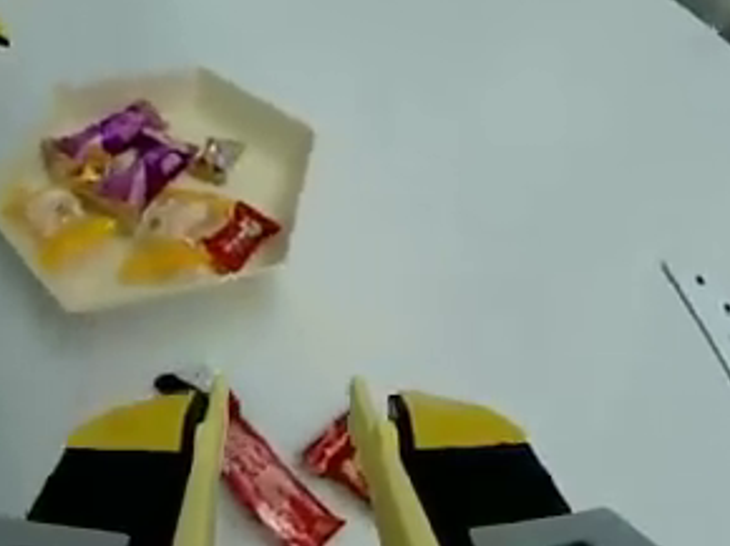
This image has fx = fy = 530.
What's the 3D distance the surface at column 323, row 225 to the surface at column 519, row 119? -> 23.0 centimeters
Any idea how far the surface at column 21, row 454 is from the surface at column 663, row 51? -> 85.1 centimeters
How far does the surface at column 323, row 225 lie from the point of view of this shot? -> 33.9 centimeters
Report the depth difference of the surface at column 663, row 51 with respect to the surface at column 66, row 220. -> 37.6 centimeters
